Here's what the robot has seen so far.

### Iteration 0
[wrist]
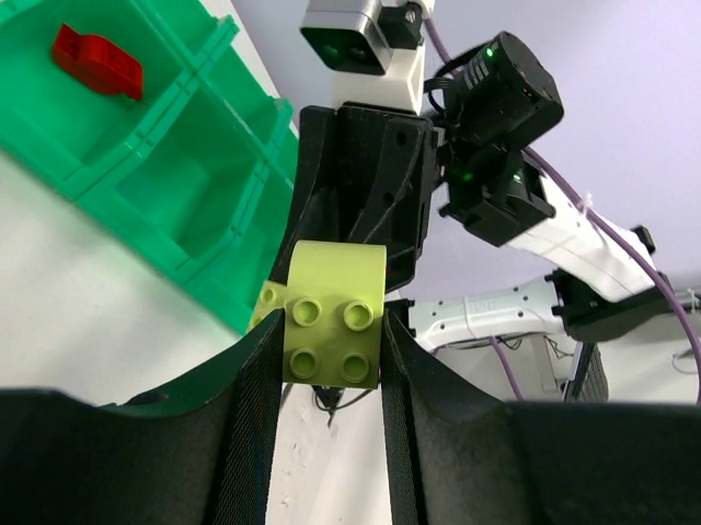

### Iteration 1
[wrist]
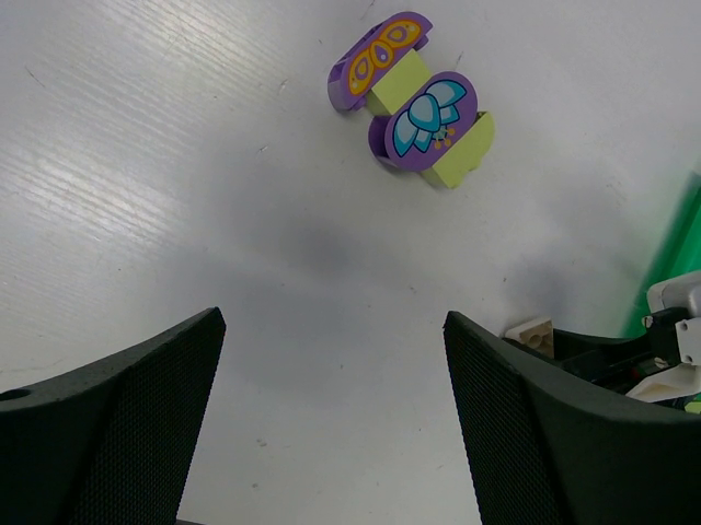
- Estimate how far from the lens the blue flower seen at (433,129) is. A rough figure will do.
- 245 millimeters
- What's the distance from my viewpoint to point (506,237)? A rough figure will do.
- 319 millimeters
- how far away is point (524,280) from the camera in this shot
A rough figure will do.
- 337 millimeters
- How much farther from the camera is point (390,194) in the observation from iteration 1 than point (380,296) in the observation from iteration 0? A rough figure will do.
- 147 millimeters
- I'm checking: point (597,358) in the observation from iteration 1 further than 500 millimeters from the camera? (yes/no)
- no
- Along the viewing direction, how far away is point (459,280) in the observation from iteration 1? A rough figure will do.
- 320 millimeters
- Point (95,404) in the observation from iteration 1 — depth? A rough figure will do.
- 77 millimeters
